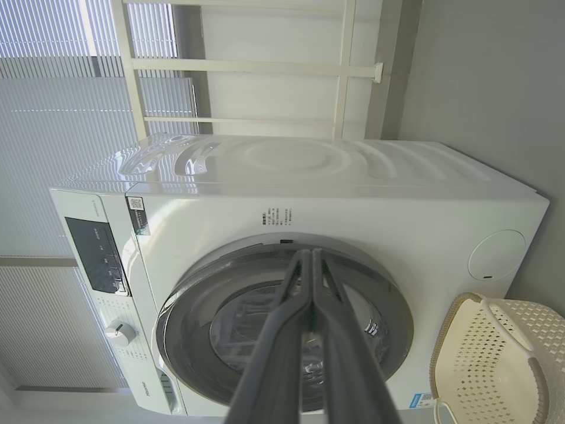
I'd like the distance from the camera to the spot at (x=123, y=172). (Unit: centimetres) 51.4 centimetres
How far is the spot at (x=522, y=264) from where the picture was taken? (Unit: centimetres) 49.6 centimetres
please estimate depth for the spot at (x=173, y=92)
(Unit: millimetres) 1063 millimetres
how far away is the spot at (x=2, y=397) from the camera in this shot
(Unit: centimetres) 171.8 centimetres
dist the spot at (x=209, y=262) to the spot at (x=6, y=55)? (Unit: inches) 48.4 inches
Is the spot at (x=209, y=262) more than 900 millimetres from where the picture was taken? no
